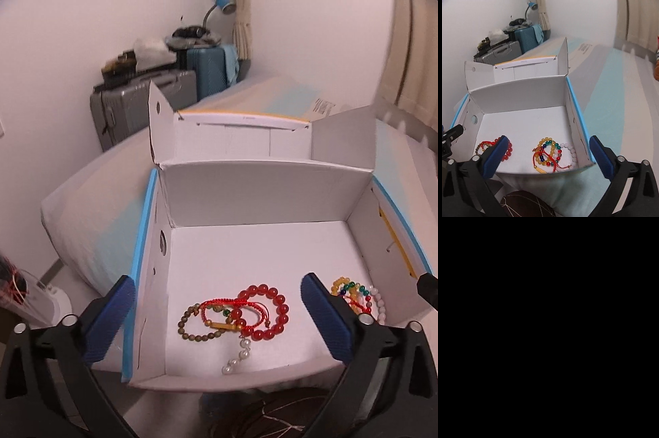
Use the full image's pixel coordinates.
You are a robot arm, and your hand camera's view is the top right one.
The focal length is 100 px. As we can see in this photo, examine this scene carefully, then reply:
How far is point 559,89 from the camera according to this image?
0.30m

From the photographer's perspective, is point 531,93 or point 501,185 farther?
point 501,185

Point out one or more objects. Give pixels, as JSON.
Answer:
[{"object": "white bead bracelet", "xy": [570, 153]}, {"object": "multicoloured bead bracelet", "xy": [548, 150]}]

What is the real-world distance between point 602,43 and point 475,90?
1.26m

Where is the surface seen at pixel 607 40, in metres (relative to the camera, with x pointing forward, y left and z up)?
(0.844, -0.644, 0.769)

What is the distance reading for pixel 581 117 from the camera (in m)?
0.18

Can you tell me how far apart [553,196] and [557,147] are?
13.2 centimetres

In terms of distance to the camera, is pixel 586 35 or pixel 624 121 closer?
pixel 624 121

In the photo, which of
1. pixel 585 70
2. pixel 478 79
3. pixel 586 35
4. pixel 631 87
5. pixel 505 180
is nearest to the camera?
pixel 505 180

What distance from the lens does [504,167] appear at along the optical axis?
224 mm

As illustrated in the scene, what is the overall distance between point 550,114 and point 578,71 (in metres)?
0.35

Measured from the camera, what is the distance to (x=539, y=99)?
33.1 cm

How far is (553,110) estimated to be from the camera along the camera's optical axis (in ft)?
1.14

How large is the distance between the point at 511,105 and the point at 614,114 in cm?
36.9

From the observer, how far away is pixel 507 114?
13.88 inches

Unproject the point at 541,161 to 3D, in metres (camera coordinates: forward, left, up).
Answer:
(0.234, 0.021, -0.134)

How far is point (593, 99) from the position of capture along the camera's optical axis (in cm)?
37.4

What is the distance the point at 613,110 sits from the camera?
32.7cm
